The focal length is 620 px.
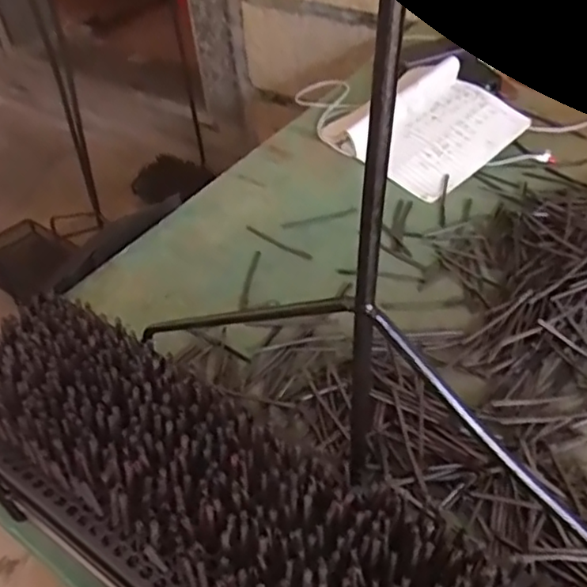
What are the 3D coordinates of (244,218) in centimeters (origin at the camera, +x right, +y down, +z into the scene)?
(-6.1, -9.3, 77.1)

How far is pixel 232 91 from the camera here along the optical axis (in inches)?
66.31

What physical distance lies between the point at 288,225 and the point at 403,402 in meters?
0.300

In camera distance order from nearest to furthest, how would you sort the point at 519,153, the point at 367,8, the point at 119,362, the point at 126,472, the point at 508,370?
the point at 126,472
the point at 119,362
the point at 508,370
the point at 519,153
the point at 367,8

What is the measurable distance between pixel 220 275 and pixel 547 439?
37.3 centimetres

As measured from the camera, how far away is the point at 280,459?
404 millimetres

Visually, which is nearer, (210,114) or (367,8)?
(367,8)

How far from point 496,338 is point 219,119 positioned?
1.295 metres

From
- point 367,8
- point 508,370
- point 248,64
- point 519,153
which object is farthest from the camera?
point 248,64

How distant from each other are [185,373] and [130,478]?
0.092m

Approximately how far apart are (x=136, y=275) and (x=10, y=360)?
24.3 cm

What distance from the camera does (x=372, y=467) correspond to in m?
0.510

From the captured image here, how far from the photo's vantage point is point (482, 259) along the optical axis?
2.305 ft

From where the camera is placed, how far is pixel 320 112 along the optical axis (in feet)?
3.096

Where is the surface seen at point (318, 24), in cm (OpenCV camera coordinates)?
(5.4, -58.7, 135.7)

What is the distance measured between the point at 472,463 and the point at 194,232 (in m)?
0.418

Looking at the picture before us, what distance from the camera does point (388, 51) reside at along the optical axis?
234 mm

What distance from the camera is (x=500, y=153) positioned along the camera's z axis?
83.5 cm

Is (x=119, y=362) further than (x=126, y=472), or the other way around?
(x=119, y=362)

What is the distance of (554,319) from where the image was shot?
2.003 ft

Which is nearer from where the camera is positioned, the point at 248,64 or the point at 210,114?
the point at 248,64

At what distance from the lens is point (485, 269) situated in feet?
2.272

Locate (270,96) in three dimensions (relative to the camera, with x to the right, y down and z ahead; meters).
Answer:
(-0.058, -0.507, 1.599)
